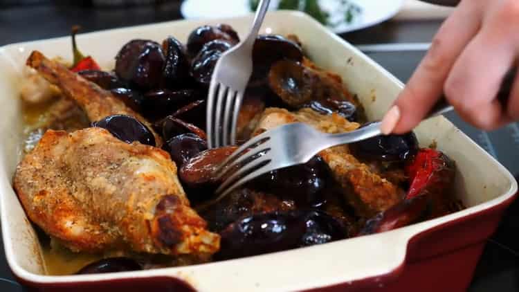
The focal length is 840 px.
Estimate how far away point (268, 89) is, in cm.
60.4
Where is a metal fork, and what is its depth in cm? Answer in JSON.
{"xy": [288, 150], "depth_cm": 45.3}
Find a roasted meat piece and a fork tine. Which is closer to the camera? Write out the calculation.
Roasted meat piece: at (109, 196), depth ≈ 46.7 cm
Fork tine: at (211, 113), depth ≈ 55.5 cm
Comparison: 46.7 < 55.5
Closer to the camera: roasted meat piece
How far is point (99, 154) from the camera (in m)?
0.494
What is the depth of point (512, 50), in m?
0.367
